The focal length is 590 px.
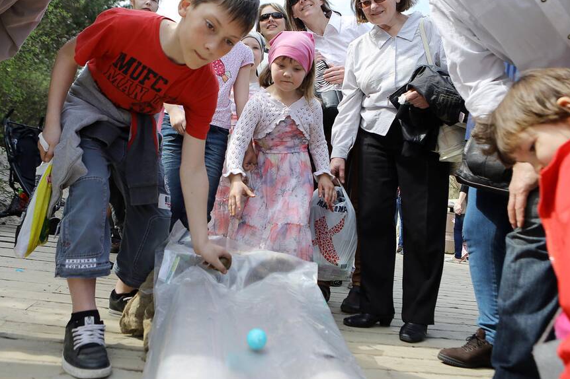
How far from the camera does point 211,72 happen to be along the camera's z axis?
7.95 ft

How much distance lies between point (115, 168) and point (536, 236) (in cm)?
159

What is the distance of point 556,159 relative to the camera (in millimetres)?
1249

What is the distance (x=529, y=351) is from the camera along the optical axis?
161 centimetres

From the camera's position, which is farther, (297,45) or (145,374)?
(297,45)

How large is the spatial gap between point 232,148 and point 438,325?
5.01 ft

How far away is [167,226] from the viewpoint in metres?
2.56

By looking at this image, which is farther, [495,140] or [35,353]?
[35,353]

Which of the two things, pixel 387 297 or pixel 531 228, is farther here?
pixel 387 297

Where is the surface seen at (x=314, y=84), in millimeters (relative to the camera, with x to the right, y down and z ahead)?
(171, -617, 3462)

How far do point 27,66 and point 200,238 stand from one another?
30.1 feet

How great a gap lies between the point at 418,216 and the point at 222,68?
1501 mm

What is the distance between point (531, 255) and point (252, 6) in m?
1.30

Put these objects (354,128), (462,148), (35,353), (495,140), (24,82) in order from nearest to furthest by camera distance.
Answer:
(495,140)
(35,353)
(462,148)
(354,128)
(24,82)

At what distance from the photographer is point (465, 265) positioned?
851 centimetres

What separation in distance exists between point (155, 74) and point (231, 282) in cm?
86

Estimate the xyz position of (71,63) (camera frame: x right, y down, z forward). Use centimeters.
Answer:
(-81, -48, 223)

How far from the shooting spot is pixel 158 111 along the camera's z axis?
2.46 metres

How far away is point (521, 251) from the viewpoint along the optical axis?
1698 millimetres

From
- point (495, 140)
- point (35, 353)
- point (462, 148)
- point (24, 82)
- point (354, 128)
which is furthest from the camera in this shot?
point (24, 82)

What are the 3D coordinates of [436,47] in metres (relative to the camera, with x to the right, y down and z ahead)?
(0.77, -0.72, 3.03)

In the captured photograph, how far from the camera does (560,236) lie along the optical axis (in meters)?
1.21

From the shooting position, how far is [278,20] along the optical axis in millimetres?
3996
